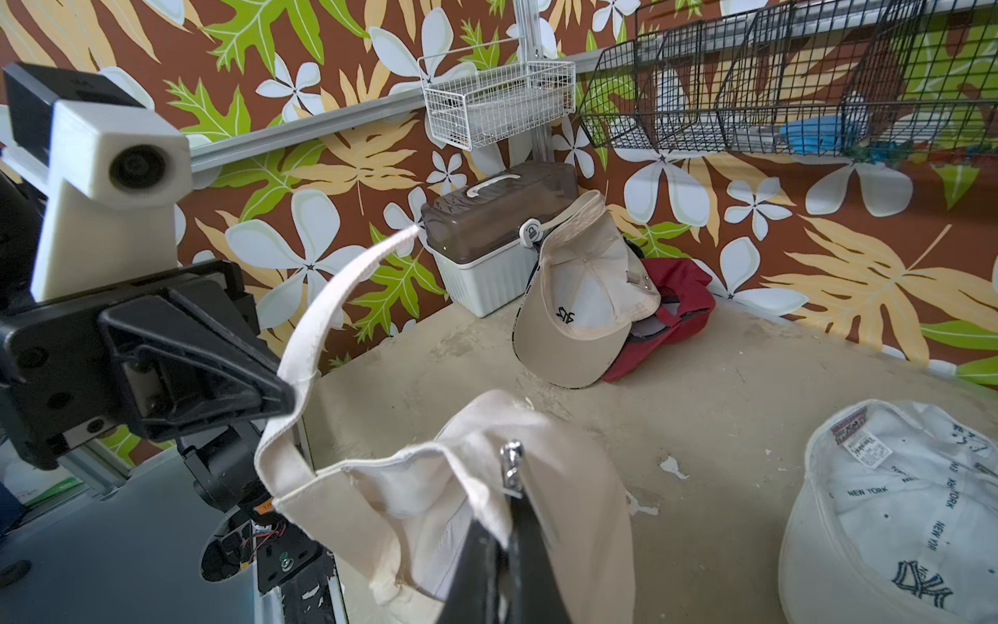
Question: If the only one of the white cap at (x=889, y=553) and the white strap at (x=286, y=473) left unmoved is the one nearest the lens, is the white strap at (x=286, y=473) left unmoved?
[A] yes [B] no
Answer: A

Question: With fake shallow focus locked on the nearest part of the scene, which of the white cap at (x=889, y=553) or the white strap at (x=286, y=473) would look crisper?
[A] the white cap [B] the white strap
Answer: B

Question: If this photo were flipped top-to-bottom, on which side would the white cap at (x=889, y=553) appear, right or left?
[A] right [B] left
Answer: A

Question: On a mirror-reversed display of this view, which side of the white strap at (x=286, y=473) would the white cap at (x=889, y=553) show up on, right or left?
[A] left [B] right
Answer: A

